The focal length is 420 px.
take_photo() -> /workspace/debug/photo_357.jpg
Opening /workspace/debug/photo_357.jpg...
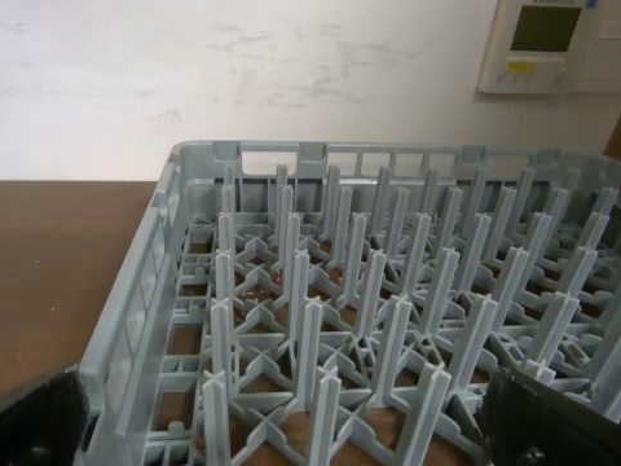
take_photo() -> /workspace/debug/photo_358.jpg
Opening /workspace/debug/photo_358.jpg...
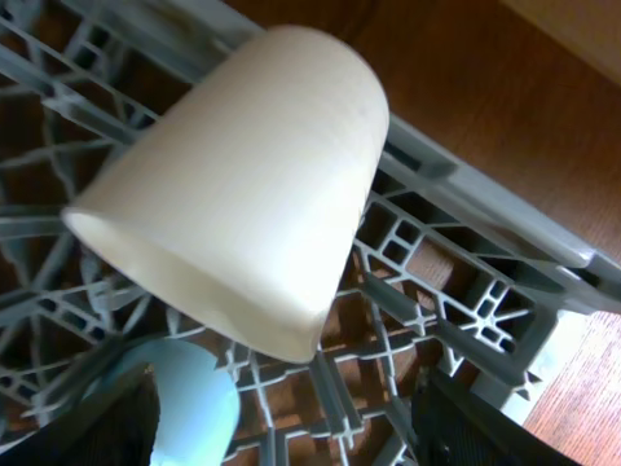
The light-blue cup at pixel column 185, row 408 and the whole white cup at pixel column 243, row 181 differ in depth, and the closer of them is the whole white cup.
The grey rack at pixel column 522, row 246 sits 18.6 cm from the camera.
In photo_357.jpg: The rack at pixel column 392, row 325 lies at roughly 26.2 cm from the camera.
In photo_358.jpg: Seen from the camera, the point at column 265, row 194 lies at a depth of 9.8 cm.
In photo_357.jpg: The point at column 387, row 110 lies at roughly 61.4 cm from the camera.
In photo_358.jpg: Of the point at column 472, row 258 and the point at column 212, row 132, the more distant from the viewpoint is the point at column 472, row 258.
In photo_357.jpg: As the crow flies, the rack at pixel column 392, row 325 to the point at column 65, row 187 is 50.6 cm.
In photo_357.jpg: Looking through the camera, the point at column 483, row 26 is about 58.3 cm away.
